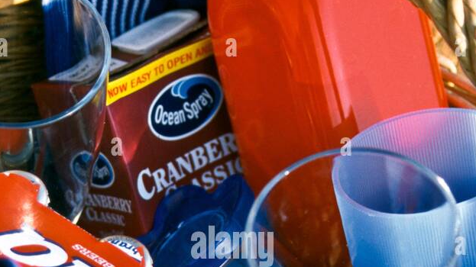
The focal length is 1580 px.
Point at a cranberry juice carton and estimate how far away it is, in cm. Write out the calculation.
Position in the image: (160, 137)
Edge pixels: (102, 236), (211, 42)
Apparent span = √((211 - 102)² + (236 - 42)²) = 223 px
Physical span ≈ 11.6 cm
Depth = focal length × physical span / apparent span = 1580 × 11.6 / 223 = 82.2 cm
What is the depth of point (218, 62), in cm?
81.7
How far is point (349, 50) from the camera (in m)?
0.778
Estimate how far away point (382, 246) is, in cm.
70.9
